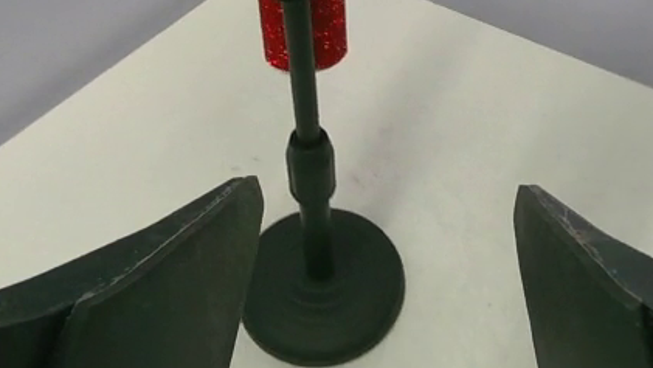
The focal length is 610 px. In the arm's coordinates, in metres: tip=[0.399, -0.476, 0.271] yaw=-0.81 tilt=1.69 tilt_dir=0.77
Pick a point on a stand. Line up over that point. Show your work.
Stand: at (318, 281)
Spot straight below the gripper: below the image
Offset right in the image: about -0.040 m
Offset up in the image: about 0.114 m
Image right, in the arm's axes = (cos(yaw), sin(yaw)) = (cos(-0.81), sin(-0.81)) = (0.689, -0.724)
Image up, in the arm's axes = (-sin(yaw), cos(yaw)) = (0.724, 0.689)
Move = offset right * image right + offset up * image up = -0.040 * (0.689, -0.724) + 0.114 * (0.724, 0.689) = (0.055, 0.108) m
Target = tip + move = (0.399, -0.476) + (0.055, 0.108) = (0.454, -0.368) m
Distance to move = sqrt(0.055^2 + 0.108^2) = 0.121 m
Lined up before the move (within 0.02 m)? 0.121 >= 0.02, so no
